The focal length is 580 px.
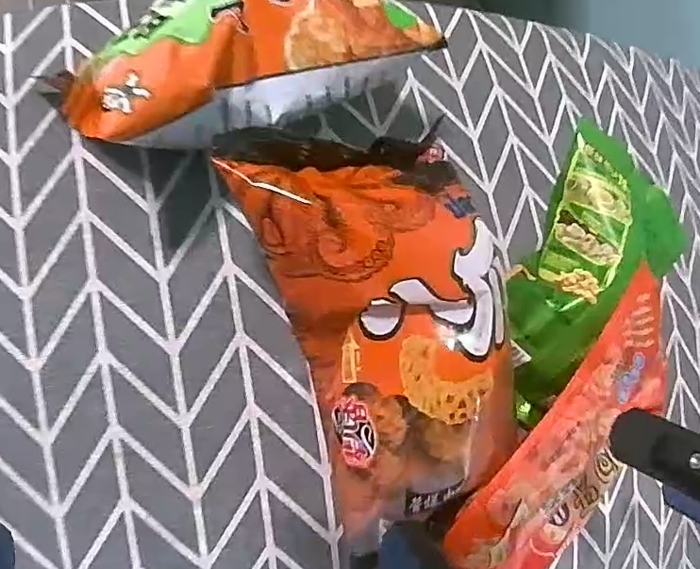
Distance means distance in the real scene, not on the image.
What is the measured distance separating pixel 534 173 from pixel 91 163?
8.81 inches

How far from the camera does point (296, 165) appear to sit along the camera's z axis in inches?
7.24

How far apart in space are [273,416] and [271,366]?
0.020m

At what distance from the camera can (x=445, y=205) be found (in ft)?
0.610

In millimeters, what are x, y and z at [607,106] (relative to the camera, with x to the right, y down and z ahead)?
(175, -119, 345)

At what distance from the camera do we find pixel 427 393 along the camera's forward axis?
185 millimetres

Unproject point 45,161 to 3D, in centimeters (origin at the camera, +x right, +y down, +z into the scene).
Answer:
(-12.1, -5.5, 21.2)

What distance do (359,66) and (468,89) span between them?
101 millimetres

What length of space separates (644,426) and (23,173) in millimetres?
252

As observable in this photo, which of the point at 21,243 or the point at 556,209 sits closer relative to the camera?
the point at 21,243

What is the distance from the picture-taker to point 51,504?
0.614 feet

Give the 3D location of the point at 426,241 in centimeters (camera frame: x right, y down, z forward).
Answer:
(2.4, -1.4, 17.9)

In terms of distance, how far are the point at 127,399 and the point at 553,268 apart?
0.184m

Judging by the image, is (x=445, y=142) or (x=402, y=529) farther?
(x=445, y=142)

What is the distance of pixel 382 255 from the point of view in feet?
0.582

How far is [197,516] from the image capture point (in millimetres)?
208

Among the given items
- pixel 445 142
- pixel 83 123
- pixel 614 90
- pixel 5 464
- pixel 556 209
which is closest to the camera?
pixel 83 123

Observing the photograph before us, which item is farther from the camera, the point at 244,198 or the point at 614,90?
the point at 614,90

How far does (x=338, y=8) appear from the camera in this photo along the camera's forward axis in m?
0.211

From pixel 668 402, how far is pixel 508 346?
19.7 cm

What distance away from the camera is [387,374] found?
0.189 metres

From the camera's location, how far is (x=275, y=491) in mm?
222

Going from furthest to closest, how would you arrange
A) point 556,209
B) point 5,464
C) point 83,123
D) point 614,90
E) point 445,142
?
point 614,90 → point 445,142 → point 556,209 → point 5,464 → point 83,123
